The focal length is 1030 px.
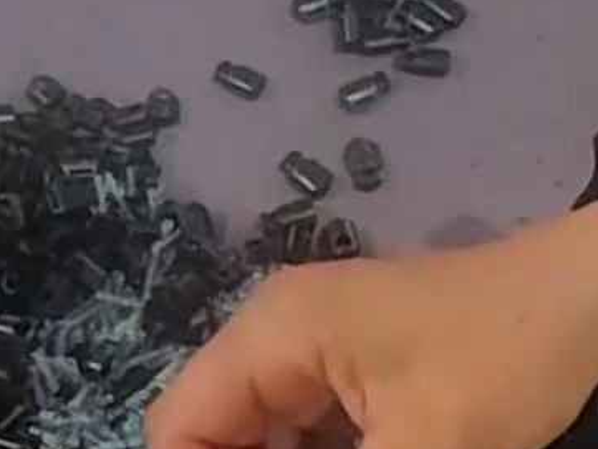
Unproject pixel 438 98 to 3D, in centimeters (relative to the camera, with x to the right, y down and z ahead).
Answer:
(5.7, -5.1, 41.8)

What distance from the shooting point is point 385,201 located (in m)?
0.394

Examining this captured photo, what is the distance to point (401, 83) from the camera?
1.384 feet

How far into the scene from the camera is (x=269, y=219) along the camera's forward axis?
387 mm

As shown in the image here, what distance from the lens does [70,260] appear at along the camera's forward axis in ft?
1.168

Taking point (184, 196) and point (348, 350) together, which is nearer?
point (348, 350)

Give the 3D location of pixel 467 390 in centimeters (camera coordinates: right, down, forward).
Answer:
(4.0, 3.9, 24.8)

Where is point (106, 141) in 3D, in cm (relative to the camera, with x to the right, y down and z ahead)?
(-7.6, -3.3, 41.1)

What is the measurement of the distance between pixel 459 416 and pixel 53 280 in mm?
160

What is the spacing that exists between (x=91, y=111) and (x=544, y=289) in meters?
0.225

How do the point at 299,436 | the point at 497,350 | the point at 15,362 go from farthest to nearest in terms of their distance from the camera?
the point at 15,362 → the point at 299,436 → the point at 497,350

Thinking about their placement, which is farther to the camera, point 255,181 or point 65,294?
point 255,181

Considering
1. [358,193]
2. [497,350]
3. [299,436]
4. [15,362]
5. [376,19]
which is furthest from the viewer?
[376,19]

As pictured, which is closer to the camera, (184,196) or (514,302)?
(514,302)

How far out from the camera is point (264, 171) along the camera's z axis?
40.4 cm

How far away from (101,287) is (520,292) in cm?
15.7

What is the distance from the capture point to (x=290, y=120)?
417mm

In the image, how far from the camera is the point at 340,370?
10.20 inches

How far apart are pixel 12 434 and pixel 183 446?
0.308ft

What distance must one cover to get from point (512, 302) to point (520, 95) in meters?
0.179

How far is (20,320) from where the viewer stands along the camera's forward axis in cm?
33.9

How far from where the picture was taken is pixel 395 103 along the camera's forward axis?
0.417 m

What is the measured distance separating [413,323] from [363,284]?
0.019m
